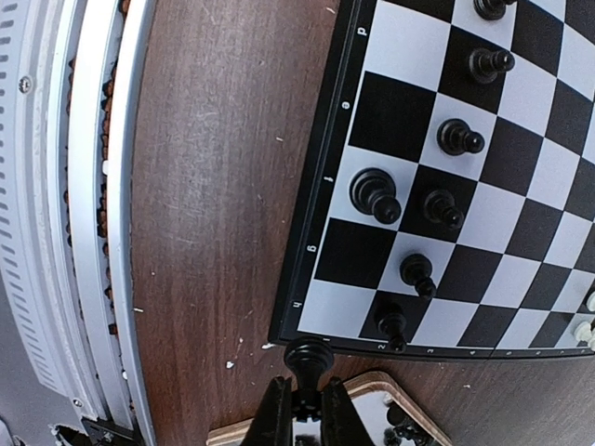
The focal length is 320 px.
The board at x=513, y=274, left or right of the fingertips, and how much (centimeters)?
From here, 11.4 cm right.
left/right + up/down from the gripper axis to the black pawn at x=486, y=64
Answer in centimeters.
It's 7.1 cm right and 10.3 cm up in the gripper's frame.
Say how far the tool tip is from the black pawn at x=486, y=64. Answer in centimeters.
Looks like 13.7 cm.
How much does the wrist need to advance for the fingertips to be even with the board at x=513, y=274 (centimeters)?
Approximately 5.9 cm.
